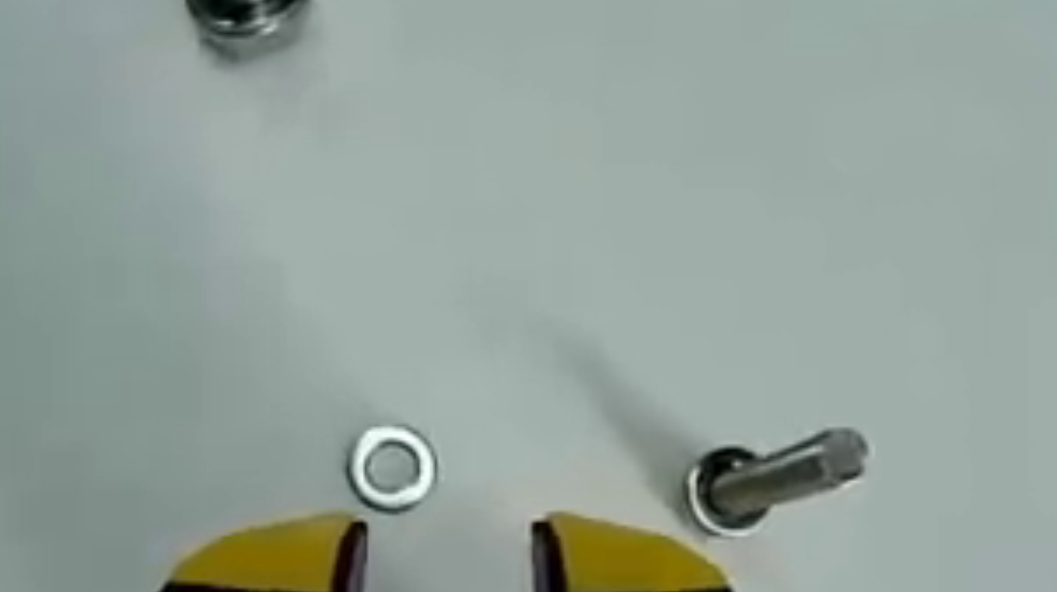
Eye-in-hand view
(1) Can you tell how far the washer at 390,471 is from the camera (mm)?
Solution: about 153 mm
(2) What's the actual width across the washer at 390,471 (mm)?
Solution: about 20 mm
